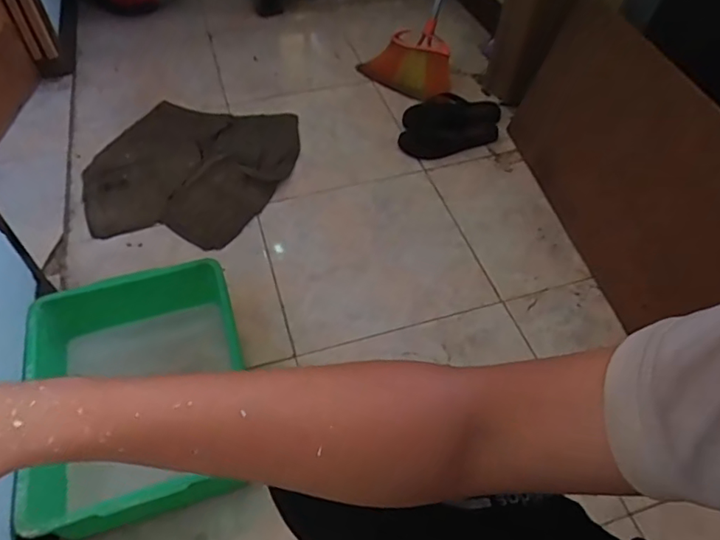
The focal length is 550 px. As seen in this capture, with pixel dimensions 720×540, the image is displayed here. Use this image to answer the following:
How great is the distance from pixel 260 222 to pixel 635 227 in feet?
2.46

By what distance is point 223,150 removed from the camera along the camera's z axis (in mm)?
1344

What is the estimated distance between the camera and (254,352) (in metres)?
0.96

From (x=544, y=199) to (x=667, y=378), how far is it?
3.399 feet

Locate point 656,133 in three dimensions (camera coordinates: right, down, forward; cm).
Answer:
(55.7, -25.8, 103.4)

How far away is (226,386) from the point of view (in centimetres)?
30.9

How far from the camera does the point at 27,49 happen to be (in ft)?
4.79

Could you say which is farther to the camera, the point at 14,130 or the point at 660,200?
the point at 14,130

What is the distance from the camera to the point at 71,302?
3.028ft

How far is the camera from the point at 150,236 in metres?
1.14

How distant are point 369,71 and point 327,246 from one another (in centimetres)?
69.9

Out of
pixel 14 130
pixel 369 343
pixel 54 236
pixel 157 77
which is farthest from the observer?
pixel 157 77

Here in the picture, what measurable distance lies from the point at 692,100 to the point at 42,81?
1585 millimetres

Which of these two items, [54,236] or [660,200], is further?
[54,236]

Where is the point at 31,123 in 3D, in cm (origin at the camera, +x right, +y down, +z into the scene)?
(-82.7, -36.9, 138.3)

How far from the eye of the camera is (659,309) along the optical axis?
3.309ft

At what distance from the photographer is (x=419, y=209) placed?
119.1 centimetres

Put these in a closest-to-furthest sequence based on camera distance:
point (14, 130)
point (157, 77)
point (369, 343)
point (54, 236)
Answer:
point (369, 343), point (54, 236), point (14, 130), point (157, 77)

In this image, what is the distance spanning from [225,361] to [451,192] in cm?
63.8

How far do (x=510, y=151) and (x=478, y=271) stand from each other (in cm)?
40.8

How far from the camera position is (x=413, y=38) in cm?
152.2

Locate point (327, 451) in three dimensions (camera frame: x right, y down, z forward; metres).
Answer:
(-0.018, 0.101, 0.307)
